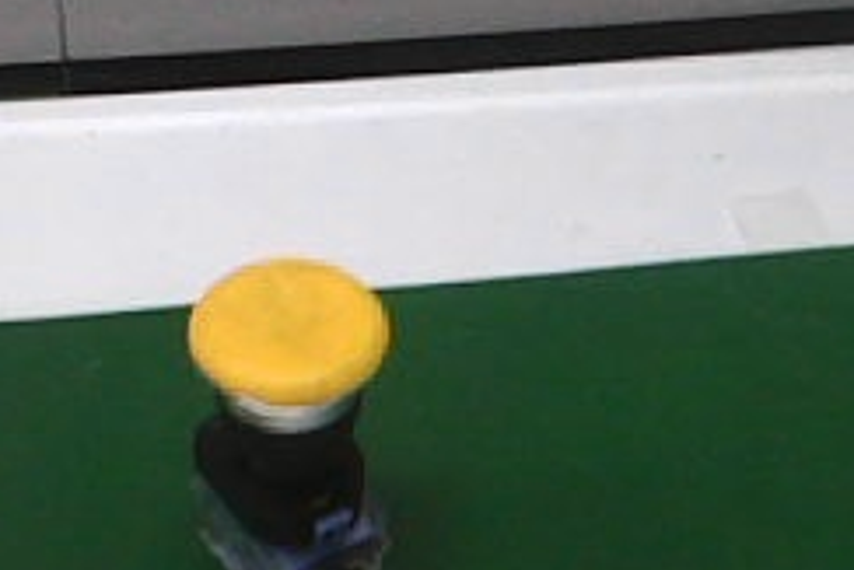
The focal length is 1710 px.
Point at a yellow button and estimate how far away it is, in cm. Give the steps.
Position in the image: (292, 330)
Edges: (190, 332), (390, 332)
Apparent size = 390 - 190 = 200 px
Physical size: about 3.7 cm
Depth = focal length * physical size / apparent size = 1710 * 3.7 / 200 = 31.6 cm
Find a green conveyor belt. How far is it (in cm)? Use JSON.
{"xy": [733, 512], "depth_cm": 39.3}
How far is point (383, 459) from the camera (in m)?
0.401
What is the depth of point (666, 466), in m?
0.401
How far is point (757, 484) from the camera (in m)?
0.398
